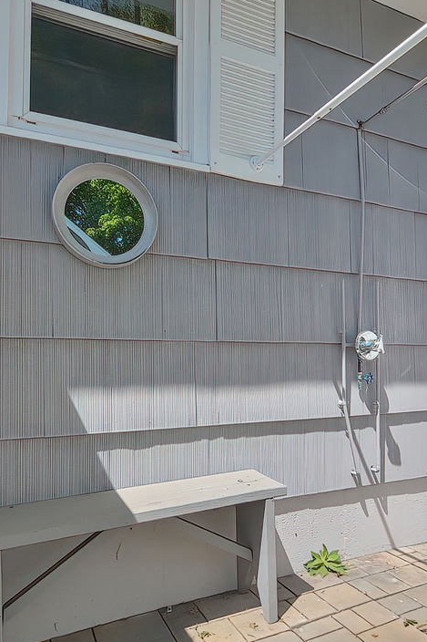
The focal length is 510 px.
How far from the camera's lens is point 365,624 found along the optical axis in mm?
2161

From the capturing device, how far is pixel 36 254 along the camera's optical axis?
2220 mm

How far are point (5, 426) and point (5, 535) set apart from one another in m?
0.47

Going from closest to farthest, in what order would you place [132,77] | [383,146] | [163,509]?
[163,509], [132,77], [383,146]

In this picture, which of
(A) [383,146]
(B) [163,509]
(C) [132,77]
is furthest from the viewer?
(A) [383,146]

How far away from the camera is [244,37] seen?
2.69 meters

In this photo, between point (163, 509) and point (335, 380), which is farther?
point (335, 380)

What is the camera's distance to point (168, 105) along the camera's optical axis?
259 cm

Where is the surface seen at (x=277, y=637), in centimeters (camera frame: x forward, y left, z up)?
(209, -27, -136)

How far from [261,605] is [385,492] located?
1.11 m

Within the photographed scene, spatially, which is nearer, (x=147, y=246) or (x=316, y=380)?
(x=147, y=246)

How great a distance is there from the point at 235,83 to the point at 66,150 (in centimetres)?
95

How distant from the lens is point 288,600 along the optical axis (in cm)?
241

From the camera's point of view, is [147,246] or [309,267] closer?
[147,246]

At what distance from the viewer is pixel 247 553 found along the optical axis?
2.33 m

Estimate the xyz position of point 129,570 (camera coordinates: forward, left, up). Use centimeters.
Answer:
(231, 38, -115)

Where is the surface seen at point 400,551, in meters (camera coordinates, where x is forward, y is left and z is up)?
(2.96, -1.14, -1.40)

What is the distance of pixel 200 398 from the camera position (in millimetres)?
2485

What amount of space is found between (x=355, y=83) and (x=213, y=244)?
941 millimetres

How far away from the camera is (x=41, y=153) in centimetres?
225

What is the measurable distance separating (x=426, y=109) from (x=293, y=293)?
5.16ft

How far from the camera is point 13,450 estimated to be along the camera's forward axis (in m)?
2.13

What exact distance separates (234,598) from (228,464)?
2.14 feet
